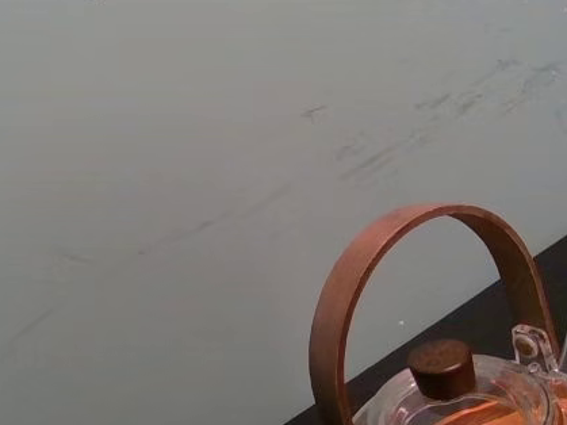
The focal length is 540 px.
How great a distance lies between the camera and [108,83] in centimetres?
36.6

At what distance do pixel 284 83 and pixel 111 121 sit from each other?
5.21 inches

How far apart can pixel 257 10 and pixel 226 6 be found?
0.02 meters

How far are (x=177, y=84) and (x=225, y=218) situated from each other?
0.10m

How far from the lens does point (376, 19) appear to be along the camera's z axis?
0.43 m

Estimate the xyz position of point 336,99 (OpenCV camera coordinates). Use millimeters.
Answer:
(40, -88, 430)

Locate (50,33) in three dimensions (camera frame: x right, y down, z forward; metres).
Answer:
(-0.155, -0.120, 0.348)

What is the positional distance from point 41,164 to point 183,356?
18.0 cm

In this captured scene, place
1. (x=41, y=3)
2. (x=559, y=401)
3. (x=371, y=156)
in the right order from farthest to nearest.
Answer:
1. (x=371, y=156)
2. (x=41, y=3)
3. (x=559, y=401)

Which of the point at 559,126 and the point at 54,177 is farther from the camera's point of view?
the point at 559,126

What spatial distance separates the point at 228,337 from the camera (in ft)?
1.38

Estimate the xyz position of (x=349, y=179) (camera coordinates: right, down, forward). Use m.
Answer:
(0.052, -0.026, 0.443)

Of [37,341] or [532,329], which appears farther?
[37,341]

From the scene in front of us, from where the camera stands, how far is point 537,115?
1.655 ft

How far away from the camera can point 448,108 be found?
470mm

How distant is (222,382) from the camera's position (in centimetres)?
42.6

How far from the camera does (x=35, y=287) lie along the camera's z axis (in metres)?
0.37

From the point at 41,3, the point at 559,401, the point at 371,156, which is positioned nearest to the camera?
the point at 559,401

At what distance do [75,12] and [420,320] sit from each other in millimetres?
367

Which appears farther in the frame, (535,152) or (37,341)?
(535,152)

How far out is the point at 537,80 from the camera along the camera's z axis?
1.645 ft

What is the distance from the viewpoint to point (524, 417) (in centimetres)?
21.0

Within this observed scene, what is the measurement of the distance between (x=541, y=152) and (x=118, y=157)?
14.73 inches
